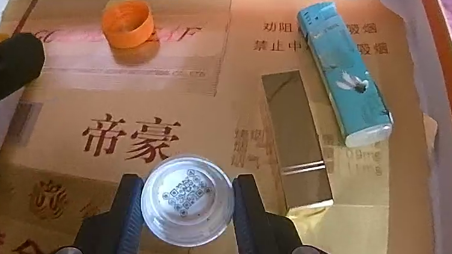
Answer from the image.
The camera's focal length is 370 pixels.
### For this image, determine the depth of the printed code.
About 117 mm from the camera.

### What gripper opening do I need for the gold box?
Approximately 17 mm.

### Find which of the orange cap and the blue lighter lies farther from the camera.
It would be the orange cap.

